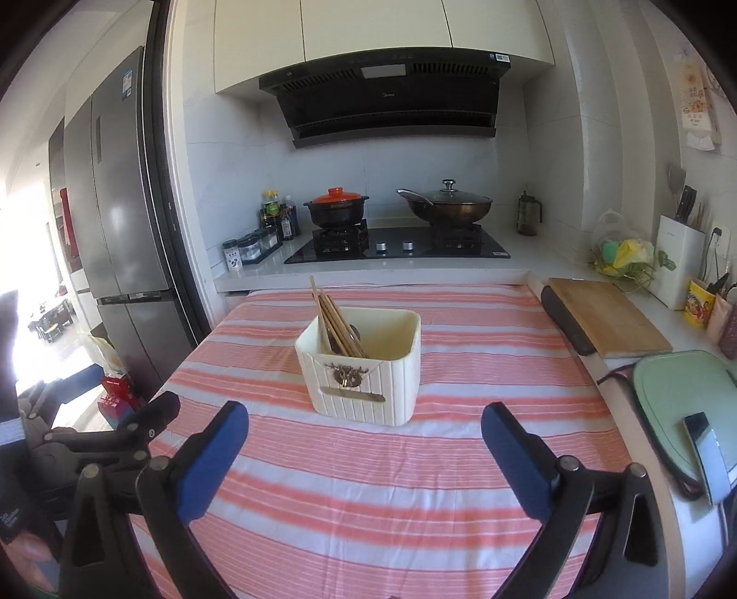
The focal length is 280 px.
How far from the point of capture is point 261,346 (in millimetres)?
603

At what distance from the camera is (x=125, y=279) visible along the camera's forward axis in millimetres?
914

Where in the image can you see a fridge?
(120, 230)

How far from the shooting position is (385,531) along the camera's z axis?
25.4 cm

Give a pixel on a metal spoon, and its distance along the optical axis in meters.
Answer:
(354, 332), 0.466 meters

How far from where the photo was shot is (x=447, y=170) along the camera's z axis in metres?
1.113

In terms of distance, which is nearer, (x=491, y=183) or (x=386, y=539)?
(x=386, y=539)

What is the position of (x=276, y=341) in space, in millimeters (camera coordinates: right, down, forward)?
(-196, 52, 617)

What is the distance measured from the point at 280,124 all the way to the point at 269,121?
66mm

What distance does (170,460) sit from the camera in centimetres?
6.9

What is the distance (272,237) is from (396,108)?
75.3 cm

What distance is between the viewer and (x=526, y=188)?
3.397ft

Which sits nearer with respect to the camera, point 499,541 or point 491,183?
point 499,541

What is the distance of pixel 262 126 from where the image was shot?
109.8 cm

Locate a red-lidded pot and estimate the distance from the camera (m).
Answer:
(336, 210), 0.963 m

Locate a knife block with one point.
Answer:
(679, 258)

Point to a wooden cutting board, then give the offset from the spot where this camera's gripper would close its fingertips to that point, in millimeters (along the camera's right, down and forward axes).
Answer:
(607, 318), offset (501, -38, 292)

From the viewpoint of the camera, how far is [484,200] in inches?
33.95

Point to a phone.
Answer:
(704, 446)

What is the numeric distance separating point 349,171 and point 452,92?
59.8cm

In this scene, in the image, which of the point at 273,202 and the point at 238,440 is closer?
the point at 238,440

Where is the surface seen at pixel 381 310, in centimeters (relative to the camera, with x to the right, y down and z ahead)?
(2.8, -1.2, 44.7)

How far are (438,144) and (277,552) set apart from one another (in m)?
1.400
